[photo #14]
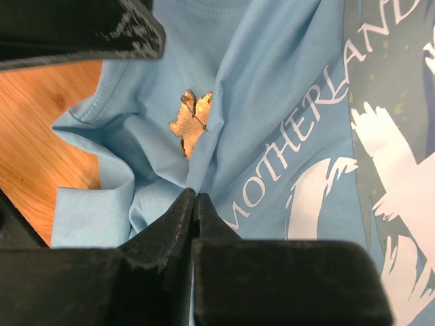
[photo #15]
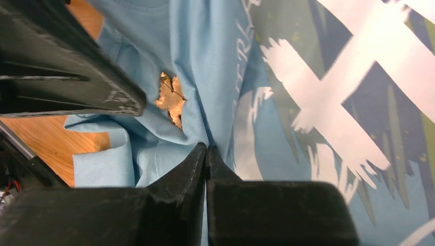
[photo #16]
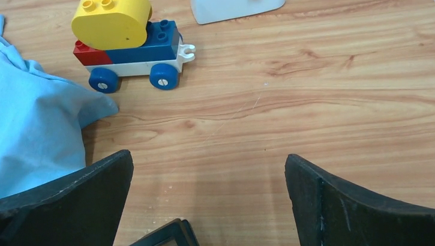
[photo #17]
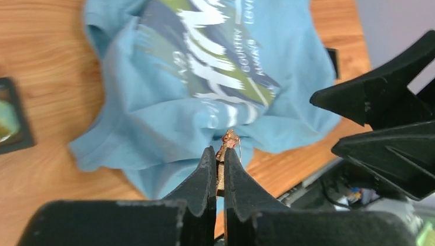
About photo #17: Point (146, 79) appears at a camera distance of 274 millimeters.
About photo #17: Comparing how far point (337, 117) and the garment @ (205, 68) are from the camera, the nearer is the garment @ (205, 68).
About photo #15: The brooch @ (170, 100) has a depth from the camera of 174 millimeters.
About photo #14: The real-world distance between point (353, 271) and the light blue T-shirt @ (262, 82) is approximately 145 millimeters.
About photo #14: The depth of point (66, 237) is 221 millimeters.
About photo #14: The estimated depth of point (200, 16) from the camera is 180 millimeters.
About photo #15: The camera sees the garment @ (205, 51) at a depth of 136 millimeters.
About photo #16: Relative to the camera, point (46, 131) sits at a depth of 185 millimeters.
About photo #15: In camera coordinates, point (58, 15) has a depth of 108 millimeters.
